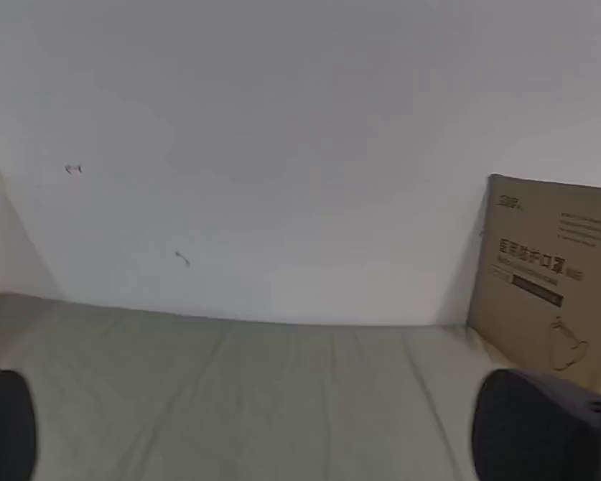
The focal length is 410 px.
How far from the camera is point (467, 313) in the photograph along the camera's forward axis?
1308 millimetres

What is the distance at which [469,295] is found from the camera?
1.296 metres

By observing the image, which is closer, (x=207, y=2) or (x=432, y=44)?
(x=207, y=2)

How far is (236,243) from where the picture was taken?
1121mm

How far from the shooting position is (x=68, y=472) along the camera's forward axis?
1.525ft

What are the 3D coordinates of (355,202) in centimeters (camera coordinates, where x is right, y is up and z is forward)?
(15.7, 10.5, 115.8)

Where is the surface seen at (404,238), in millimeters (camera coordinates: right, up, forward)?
(313, 1, 1209)

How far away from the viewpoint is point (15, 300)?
975 millimetres

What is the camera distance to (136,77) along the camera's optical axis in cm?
97.9

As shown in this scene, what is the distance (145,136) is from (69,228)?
345 millimetres

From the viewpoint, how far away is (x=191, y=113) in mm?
1027

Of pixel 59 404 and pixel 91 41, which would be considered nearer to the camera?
pixel 59 404

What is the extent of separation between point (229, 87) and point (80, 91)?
0.422m

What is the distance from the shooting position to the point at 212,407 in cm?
71.4

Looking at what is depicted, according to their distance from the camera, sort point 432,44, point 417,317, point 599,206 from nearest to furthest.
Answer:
point 599,206
point 432,44
point 417,317

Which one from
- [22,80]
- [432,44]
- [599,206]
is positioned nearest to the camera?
[599,206]

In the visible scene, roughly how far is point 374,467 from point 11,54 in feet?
4.388

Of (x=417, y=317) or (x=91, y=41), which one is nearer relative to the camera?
(x=91, y=41)

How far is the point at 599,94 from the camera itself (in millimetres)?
1248

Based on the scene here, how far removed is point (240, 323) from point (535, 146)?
1.112 m

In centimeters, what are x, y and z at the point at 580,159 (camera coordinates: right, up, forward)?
(105.1, 26.0, 128.5)

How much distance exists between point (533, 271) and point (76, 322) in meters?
1.215

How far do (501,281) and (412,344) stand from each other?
0.332 metres
